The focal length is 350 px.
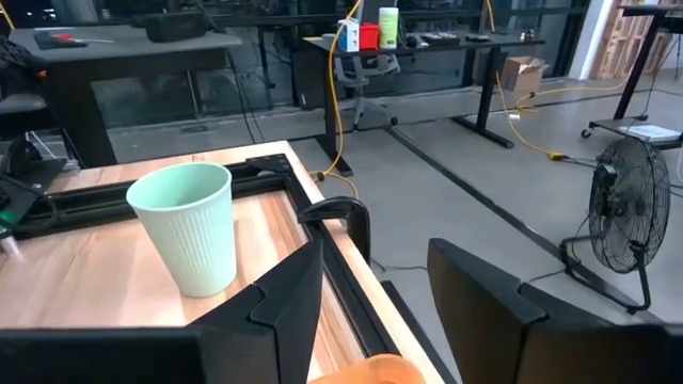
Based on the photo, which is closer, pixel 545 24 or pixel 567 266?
pixel 567 266

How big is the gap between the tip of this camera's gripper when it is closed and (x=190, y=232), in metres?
0.21

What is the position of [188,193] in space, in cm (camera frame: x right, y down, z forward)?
(-15.0, 0.1, 32.2)

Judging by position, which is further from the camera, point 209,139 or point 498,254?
point 209,139

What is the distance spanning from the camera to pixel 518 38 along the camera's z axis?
2.36m

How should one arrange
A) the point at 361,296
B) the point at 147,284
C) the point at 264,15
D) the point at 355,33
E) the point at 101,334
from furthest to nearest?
1. the point at 264,15
2. the point at 355,33
3. the point at 147,284
4. the point at 361,296
5. the point at 101,334

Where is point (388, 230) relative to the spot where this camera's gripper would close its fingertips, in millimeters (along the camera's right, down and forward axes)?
(203, 184, 1700)

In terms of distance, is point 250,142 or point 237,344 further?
point 250,142

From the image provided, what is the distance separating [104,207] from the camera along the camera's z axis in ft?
1.40

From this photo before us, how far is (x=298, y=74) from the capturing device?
11.353 ft

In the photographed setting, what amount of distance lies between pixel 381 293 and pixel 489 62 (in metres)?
2.90

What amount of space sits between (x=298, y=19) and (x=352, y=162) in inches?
68.06

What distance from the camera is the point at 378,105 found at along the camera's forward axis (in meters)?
3.39

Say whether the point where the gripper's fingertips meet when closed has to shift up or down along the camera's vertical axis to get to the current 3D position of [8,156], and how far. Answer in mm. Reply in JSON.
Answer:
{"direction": "up", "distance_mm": 66}

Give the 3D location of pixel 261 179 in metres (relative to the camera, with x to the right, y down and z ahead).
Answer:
(-0.120, -0.017, 0.482)

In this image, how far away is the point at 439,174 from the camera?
2354 millimetres

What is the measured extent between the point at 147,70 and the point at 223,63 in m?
0.17

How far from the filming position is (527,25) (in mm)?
4141

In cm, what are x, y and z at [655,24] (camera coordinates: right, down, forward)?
(217.1, -118.9, 242.1)

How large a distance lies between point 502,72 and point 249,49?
286.0cm

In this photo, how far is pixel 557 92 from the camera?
4167mm

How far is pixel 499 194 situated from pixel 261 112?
2443 millimetres

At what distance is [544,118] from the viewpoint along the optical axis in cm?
332.9

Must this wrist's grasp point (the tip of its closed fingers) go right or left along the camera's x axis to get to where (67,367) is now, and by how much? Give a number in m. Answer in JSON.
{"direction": "left", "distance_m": 0.039}

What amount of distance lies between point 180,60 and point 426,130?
2.56m

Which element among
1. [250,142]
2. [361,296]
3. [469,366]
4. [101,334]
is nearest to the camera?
[101,334]

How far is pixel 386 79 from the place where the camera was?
364.1 centimetres
